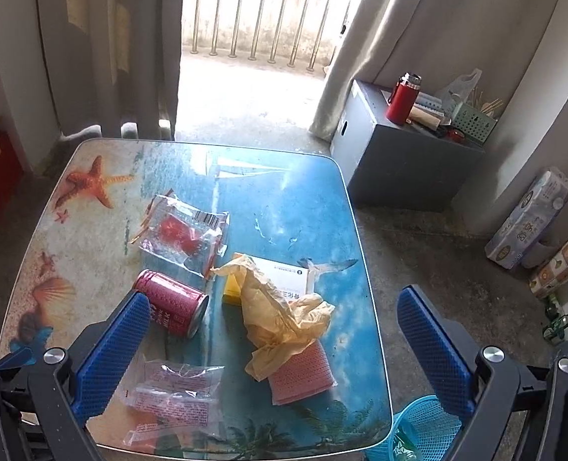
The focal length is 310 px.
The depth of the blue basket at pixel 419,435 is 73.1 centimeters.
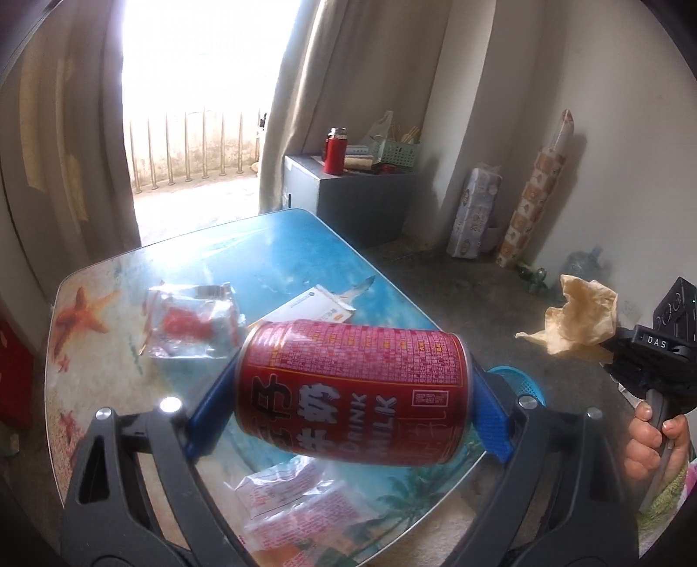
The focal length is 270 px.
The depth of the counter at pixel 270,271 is 42.6 centimeters.
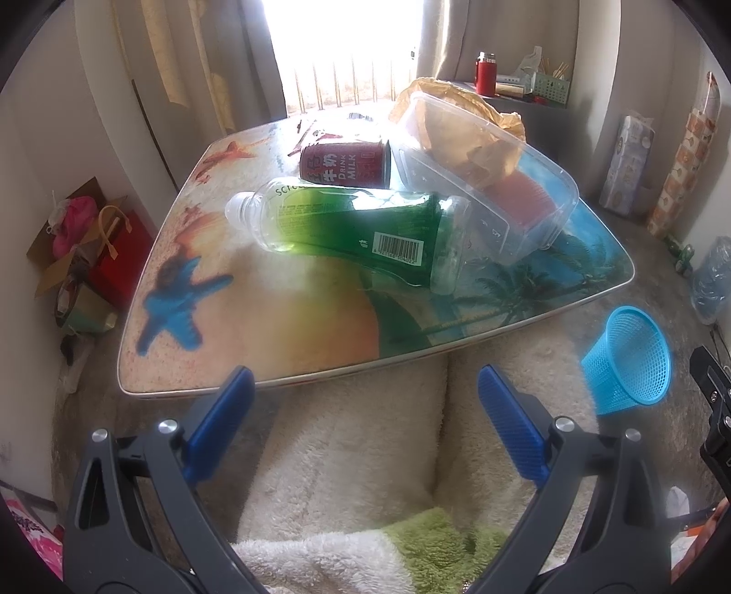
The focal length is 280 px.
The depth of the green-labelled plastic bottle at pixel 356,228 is 18.7 centimeters.
